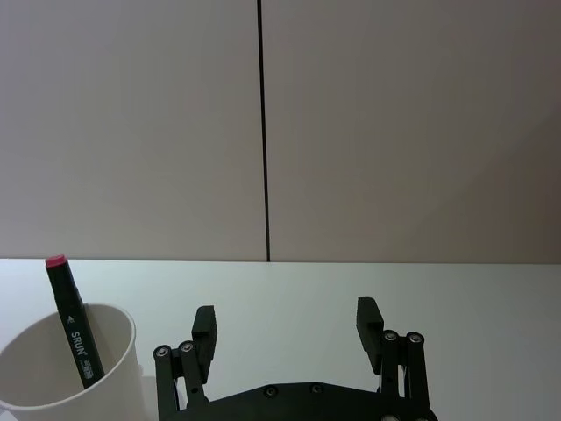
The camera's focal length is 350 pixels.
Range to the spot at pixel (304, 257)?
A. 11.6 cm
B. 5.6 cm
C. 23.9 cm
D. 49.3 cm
D.
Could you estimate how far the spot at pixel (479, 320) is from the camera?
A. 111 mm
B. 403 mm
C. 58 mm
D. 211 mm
B.
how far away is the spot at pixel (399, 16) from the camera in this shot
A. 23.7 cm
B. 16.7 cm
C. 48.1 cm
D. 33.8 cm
D.
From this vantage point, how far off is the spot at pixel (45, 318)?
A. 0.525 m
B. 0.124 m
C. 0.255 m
C.
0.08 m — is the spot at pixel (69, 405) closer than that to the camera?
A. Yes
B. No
B.
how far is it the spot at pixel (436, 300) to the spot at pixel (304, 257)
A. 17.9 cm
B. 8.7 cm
A.
